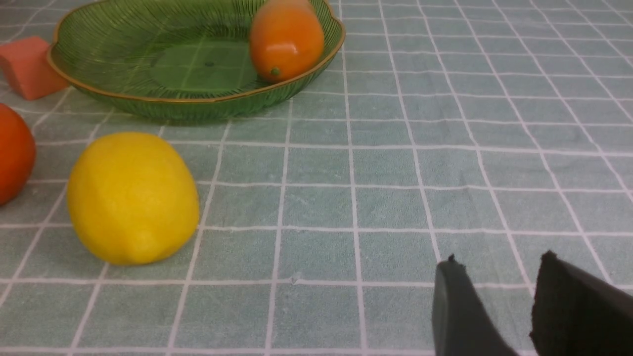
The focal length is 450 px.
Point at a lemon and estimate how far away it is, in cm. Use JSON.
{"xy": [132, 193], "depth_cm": 23.1}
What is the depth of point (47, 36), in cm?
47.4
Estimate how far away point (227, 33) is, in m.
0.480
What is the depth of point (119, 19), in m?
0.448
